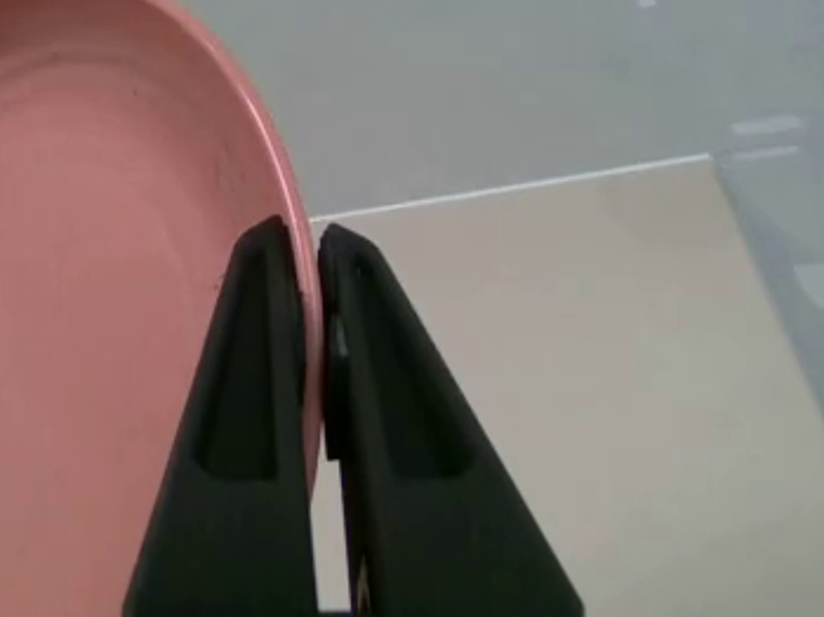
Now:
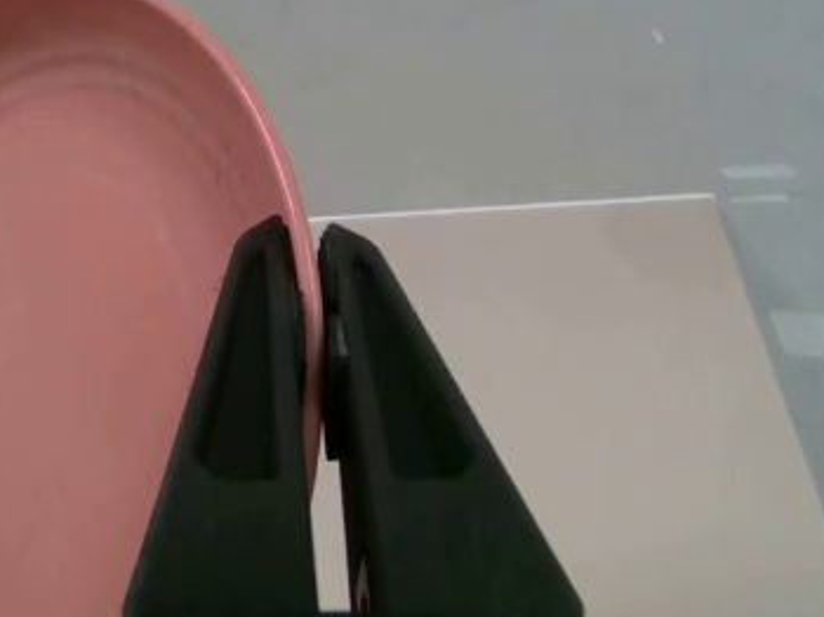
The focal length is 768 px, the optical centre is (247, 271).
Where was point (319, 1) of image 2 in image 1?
[291, 1]
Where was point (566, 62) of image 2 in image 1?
[546, 37]
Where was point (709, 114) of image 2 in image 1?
[697, 74]
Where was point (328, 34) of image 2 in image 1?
[304, 33]
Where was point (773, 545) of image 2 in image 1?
[798, 509]
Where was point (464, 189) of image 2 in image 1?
[458, 174]
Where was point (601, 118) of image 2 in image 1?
[588, 90]
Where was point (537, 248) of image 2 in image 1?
[536, 227]
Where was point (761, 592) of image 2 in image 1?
[790, 558]
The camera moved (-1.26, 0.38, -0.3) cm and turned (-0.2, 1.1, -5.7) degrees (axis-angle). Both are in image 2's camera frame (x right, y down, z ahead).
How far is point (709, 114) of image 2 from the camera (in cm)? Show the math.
Match in image 1: (697, 74)
Lens distortion: too large to triangulate
Depth by eye ≈ 60.4 cm
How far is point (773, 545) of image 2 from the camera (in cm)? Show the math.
Match in image 1: (798, 509)
Lens distortion: too large to triangulate
Depth by eye ≈ 35.5 cm
